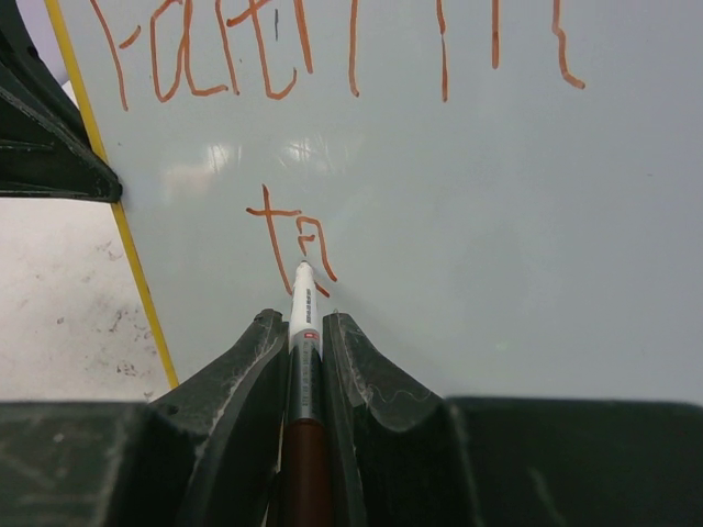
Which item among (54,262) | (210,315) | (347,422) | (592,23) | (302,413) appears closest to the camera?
(347,422)

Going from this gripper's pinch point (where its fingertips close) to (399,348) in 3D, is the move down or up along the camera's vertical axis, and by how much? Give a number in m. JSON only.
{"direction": "down", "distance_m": 0.025}

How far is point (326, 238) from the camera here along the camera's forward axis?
0.736 feet

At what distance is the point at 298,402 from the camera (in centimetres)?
10.5

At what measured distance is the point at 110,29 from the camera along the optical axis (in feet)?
0.656

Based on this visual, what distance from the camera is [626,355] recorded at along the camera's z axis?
22.4 cm

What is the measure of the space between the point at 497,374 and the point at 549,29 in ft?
0.503

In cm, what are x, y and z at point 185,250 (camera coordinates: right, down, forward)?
(-8.6, -0.7, 24.0)

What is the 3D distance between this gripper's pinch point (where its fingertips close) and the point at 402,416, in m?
0.080

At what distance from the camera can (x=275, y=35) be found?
19.1 cm

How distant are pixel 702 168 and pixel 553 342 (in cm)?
9.1

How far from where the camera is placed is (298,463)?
9.2cm

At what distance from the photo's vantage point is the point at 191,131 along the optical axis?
21.3 centimetres

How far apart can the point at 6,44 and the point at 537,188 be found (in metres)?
0.250

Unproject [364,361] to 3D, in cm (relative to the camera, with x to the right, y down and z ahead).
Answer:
(0.2, 2.0, 9.8)

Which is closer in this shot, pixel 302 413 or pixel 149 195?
pixel 302 413

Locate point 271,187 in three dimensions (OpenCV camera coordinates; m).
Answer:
(-0.037, -0.035, 0.218)

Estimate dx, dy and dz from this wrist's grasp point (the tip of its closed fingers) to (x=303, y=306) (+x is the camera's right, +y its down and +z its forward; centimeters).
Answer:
(-0.2, -0.3, 1.7)

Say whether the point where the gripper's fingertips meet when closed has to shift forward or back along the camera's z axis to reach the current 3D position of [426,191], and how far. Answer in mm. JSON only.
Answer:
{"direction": "forward", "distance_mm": 58}

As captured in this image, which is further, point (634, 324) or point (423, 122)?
point (634, 324)

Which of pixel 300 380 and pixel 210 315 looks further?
pixel 210 315

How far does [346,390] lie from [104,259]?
0.435 meters

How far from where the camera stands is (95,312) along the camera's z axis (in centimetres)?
40.6

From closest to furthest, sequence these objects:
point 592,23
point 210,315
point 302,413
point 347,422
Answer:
point 347,422
point 302,413
point 592,23
point 210,315

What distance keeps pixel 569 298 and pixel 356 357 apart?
14.9 cm

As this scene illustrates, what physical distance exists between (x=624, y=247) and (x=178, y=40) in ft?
0.676

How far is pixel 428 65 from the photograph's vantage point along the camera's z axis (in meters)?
0.186
